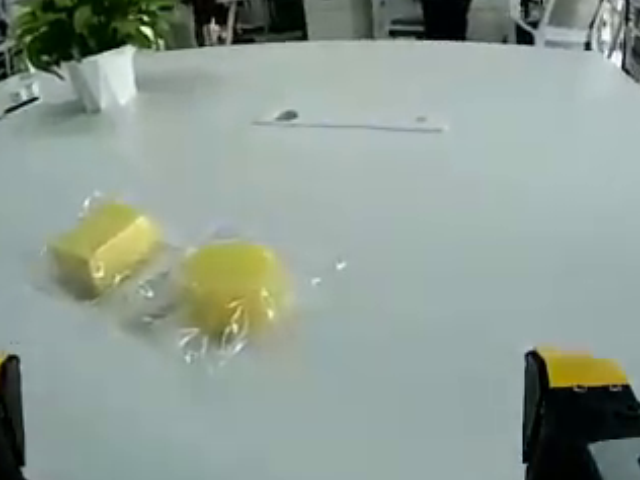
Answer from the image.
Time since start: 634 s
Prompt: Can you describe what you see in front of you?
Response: I see a large pale table with two yellow items in clear plastic wrapping on the left, one blocky and one rounder. A potted plant stands near the far left edge, and a thin pale strip lies further back on the table. Parts of my black and yellow gripper show at the bottom corners.

Prompt: Checking: how far is the potted plant located at (98, 29) from the square block located at (104, 244)?
Response: 586 millimeters

Prompt: Any idea how far the surface at (235, 106) is from the rounder block located at (233, 286)?
Response: 499 millimeters

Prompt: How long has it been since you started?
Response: It has been 634 seconds since I started.

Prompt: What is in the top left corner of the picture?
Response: A leafy green plant in a white pot

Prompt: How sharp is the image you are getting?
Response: Somewhat blurry and soft

